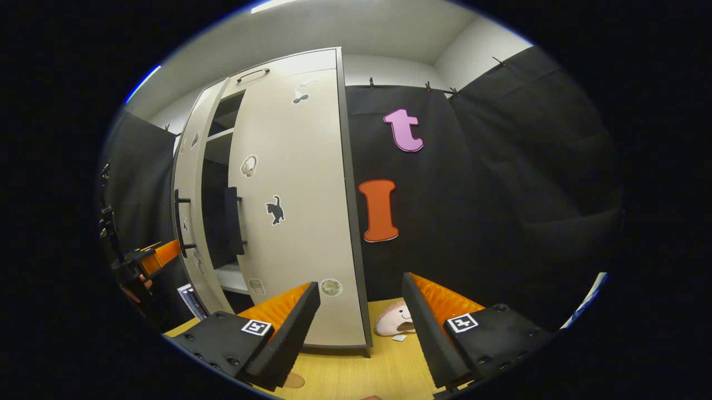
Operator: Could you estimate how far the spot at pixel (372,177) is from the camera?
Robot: 74.0 cm
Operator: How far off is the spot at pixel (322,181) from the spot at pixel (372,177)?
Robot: 46.0 cm
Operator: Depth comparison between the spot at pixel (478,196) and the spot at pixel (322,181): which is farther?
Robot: The spot at pixel (478,196)
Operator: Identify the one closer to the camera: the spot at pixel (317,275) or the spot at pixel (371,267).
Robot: The spot at pixel (317,275)
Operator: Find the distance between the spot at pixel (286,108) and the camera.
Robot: 30.9 cm
